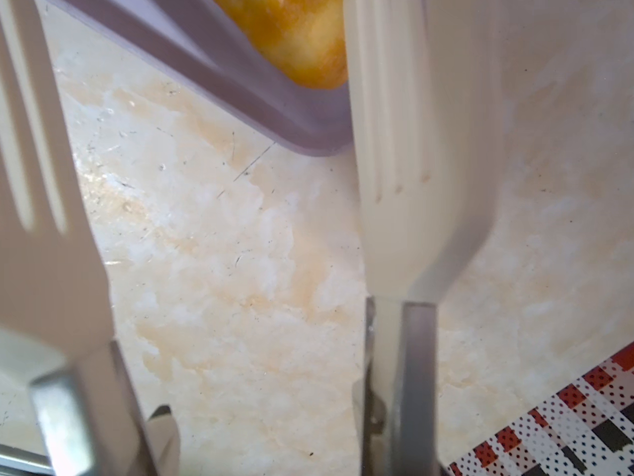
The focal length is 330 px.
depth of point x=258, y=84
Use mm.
134 mm

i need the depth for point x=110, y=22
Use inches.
4.1 in

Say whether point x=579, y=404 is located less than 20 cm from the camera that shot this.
nope

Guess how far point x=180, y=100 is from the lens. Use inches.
5.1 in

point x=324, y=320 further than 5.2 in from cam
yep

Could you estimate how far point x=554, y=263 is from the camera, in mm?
252 mm

